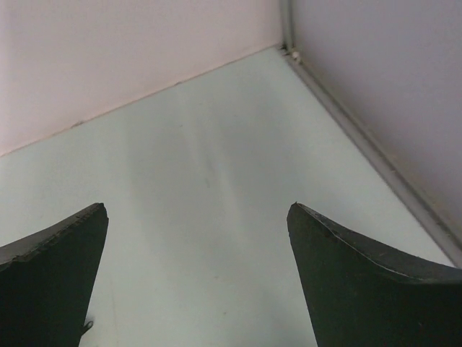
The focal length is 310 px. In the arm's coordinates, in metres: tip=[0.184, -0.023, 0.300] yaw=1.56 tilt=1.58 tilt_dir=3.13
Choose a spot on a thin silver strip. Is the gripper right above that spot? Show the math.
Thin silver strip: pixel (455, 245)
Going straight down, the gripper lands at: (274, 340)
Gap right in the image ~ 0.231 m
Gap up in the image ~ 0.091 m
Image right, in the arm's axes = (cos(yaw), sin(yaw)) = (cos(1.56), sin(1.56)) = (0.011, 1.000)
Image up, in the arm's axes = (-sin(yaw), cos(yaw)) = (-1.000, 0.011)
Move = gap right * image right + gap up * image up = 0.231 * (0.011, 1.000) + 0.091 * (-1.000, 0.011) = (-0.088, 0.232) m
Goal = tip + move = (0.184, -0.023) + (-0.088, 0.232) = (0.096, 0.209) m
Distance to move = sqrt((-0.088)**2 + 0.232**2) = 0.248 m
Lined up (within 0.02 m)? 0.248 >= 0.02, so no
